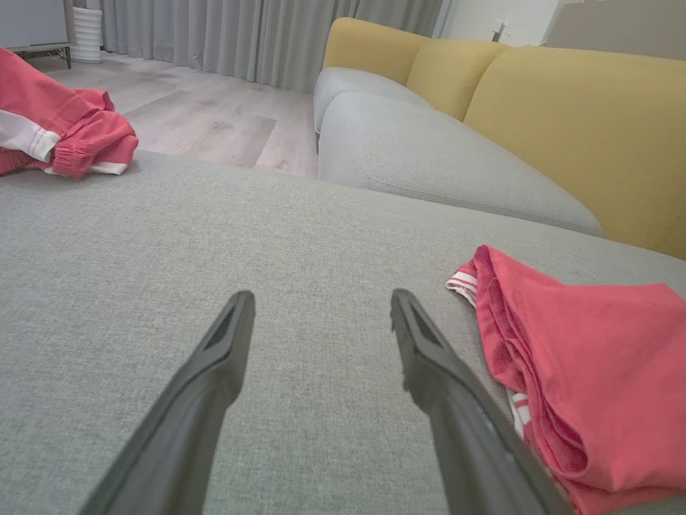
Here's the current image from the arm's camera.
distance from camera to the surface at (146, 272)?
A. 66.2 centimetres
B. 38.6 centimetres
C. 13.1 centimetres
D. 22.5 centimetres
D

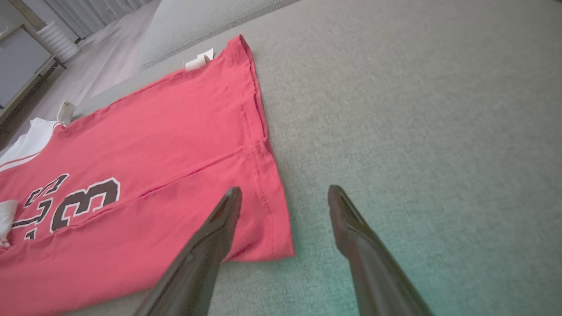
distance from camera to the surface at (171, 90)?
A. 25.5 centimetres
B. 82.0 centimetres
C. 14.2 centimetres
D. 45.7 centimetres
A

